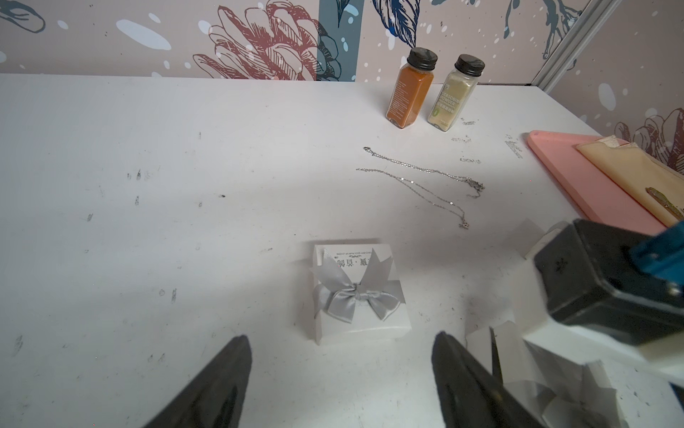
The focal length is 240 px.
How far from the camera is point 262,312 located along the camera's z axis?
0.216 metres

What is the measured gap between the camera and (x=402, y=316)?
199mm

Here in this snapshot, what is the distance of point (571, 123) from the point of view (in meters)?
0.553

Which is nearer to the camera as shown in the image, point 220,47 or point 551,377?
point 551,377

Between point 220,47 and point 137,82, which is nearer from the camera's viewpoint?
point 137,82

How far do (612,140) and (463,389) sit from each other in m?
0.696

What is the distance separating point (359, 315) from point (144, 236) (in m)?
0.221

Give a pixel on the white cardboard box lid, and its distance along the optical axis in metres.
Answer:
(370, 324), 0.190 metres

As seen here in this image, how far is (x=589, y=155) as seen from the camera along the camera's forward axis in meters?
0.457

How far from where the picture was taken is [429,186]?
34.9 cm

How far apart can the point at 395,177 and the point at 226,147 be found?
0.237 meters

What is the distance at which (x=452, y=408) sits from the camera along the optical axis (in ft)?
0.273

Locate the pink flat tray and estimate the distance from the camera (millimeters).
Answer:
(579, 181), 413 millimeters

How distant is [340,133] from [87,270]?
1.078ft

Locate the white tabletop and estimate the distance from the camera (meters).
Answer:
[185, 167], 0.295 meters

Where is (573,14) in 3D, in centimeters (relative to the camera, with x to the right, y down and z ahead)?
(56.1, -45.0, 57.5)

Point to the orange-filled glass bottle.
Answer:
(408,92)

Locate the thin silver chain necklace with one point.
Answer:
(438,171)

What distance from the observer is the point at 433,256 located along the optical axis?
28.0 cm

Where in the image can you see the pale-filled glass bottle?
(450, 96)

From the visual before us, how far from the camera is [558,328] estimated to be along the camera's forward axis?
0.290 feet

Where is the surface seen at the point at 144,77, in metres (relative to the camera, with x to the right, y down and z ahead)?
(-0.321, -0.207, 0.386)

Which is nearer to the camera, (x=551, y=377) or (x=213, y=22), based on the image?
(x=551, y=377)
